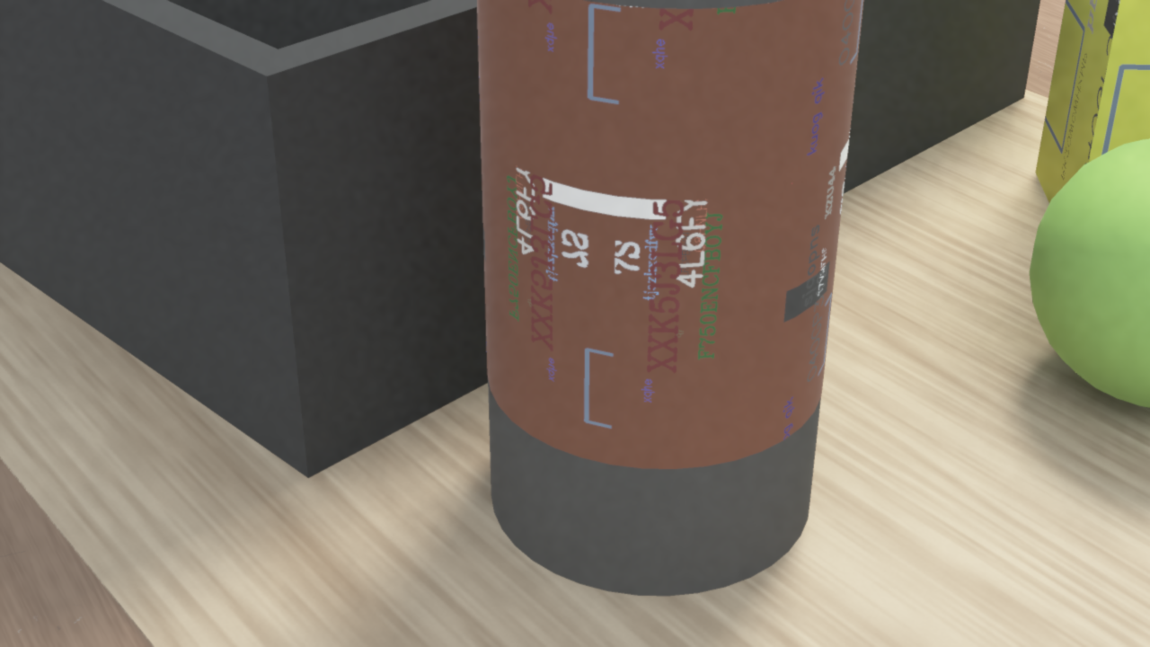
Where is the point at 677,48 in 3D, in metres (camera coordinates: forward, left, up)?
(0.320, -0.021, 0.056)

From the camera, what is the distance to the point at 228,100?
1.284 feet

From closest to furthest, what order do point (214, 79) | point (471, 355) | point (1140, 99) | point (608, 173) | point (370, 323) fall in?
point (608, 173) < point (214, 79) < point (370, 323) < point (471, 355) < point (1140, 99)

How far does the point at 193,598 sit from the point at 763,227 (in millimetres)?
172

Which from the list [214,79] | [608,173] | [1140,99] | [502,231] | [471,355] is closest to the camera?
[608,173]

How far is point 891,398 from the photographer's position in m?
0.47

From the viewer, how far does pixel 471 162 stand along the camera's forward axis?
0.44 m

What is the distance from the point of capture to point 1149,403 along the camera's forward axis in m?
0.45

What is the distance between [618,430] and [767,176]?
0.237ft

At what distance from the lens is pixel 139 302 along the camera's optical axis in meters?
0.47

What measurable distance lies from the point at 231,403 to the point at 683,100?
191 millimetres

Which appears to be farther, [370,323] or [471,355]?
[471,355]

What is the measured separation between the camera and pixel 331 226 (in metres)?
0.41

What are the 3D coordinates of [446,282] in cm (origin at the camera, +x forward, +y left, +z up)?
(44.8, 3.7, 1.2)

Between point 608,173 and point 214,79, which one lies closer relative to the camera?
point 608,173

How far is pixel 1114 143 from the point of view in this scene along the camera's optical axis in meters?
0.53

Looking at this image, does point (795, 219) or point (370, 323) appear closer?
point (795, 219)

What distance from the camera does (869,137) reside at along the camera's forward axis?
58.8cm

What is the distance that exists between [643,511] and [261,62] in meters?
0.14

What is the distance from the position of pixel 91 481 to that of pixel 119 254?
73 millimetres

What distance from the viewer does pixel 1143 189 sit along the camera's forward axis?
0.43m

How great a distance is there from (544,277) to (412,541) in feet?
0.31

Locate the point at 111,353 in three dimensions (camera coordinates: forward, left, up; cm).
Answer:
(49.2, 14.6, -0.9)
